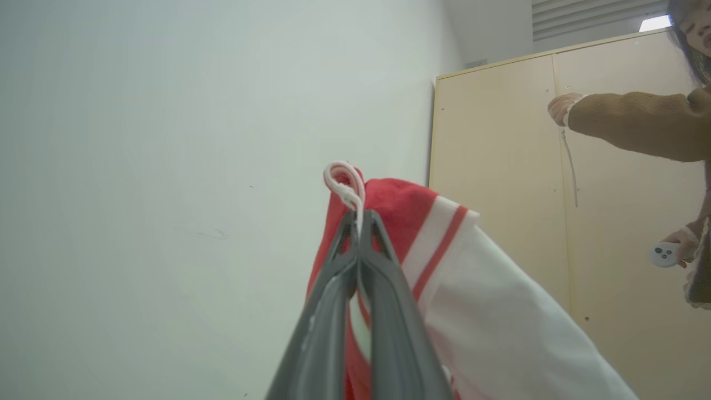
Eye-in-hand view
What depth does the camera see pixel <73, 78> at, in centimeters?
34.4
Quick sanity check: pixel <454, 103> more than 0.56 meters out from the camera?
yes
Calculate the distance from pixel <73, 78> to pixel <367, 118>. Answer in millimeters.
731
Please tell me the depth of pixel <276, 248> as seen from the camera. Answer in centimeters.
62.0
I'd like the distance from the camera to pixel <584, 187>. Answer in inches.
35.5
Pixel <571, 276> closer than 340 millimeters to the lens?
no
